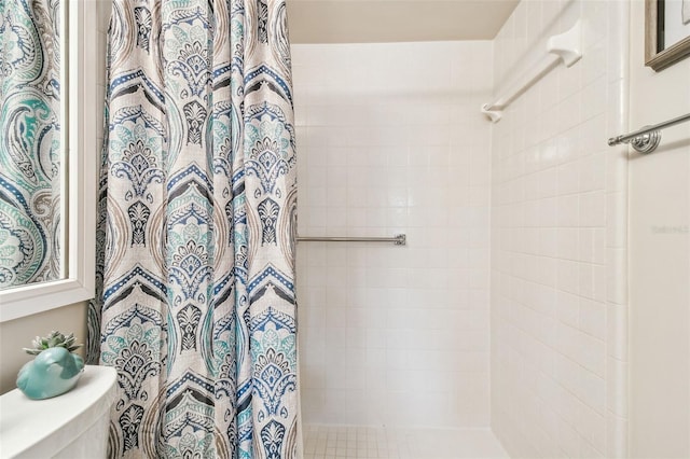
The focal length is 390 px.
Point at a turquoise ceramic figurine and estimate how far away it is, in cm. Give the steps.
Pixel: (51, 366)
Endpoints: (28, 397), (73, 336)
Size in pixels = sqrt((73 - 28)^2 + (397 - 336)^2) = 76 px
Physical size: about 12.0 cm
Depth = focal length * physical size / size in pixels = 390 * 12.0 / 76 = 61.6 cm
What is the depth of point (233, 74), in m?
0.81
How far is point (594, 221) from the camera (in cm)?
85.1
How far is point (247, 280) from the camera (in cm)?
82.0
